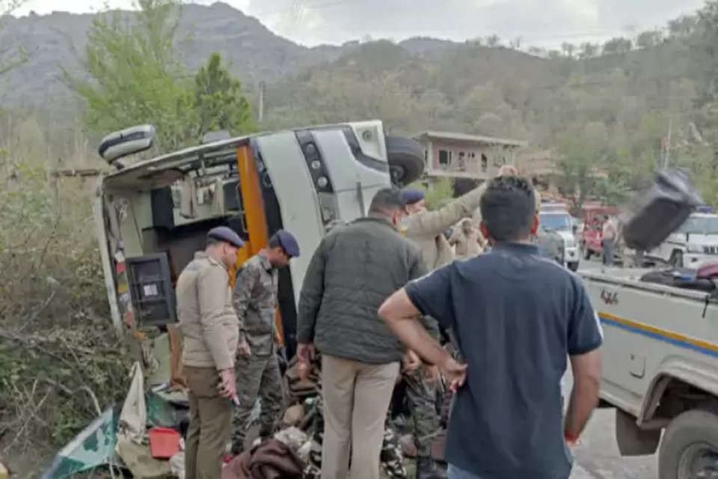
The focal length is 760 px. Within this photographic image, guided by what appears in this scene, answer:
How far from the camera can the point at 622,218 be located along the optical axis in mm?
4980

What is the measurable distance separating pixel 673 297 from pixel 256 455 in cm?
263

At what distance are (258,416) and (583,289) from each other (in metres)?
3.67

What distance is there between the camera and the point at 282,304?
243 inches

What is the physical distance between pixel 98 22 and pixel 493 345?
17989 mm

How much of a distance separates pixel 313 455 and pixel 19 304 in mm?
3024

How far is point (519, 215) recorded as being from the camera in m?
2.56

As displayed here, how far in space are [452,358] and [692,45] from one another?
5384 cm

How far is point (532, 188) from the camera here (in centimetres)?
271

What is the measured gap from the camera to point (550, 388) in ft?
8.14

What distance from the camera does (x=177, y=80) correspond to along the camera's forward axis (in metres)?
18.0

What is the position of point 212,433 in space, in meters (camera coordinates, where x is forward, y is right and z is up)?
(4.57, -0.88, -1.17)

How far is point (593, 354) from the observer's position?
8.29 feet

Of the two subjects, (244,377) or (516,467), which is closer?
(516,467)

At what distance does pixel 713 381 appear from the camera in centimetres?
370

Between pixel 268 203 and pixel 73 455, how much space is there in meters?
2.40

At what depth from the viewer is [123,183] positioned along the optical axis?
6949 mm

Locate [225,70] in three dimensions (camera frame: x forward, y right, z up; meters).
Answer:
(19.34, -3.41, 4.30)

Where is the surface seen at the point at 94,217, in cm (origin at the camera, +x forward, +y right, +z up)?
(670, -234, 19)

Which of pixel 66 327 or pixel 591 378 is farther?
pixel 66 327

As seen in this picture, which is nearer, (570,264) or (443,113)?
(570,264)

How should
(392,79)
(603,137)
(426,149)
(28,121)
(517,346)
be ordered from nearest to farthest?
(517,346) → (28,121) → (426,149) → (603,137) → (392,79)

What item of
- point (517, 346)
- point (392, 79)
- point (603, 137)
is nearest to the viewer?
point (517, 346)
